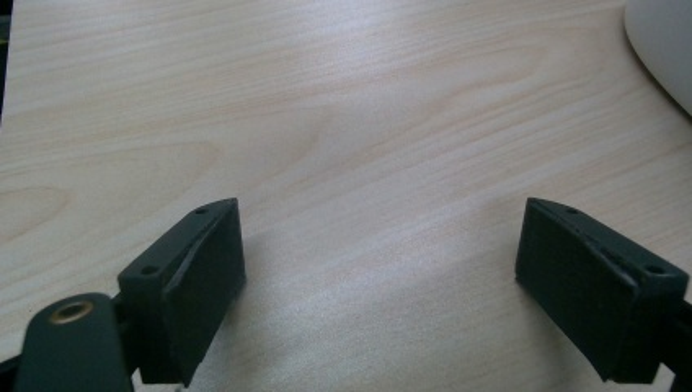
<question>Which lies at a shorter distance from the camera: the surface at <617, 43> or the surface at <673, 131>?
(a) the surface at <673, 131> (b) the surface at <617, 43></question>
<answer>a</answer>
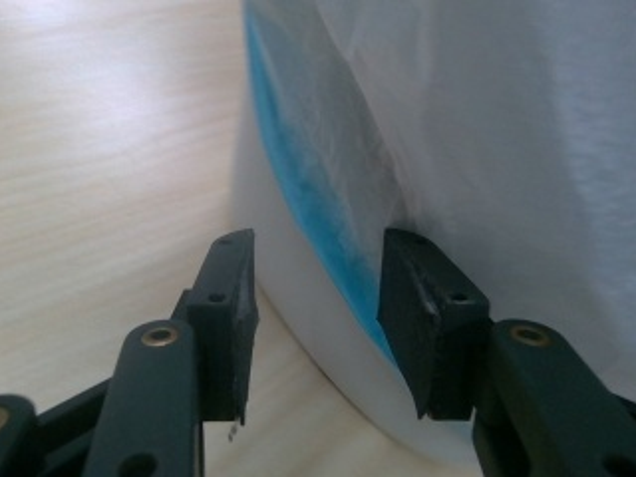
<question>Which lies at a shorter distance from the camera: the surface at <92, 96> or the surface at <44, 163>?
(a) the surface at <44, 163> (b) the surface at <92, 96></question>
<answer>a</answer>
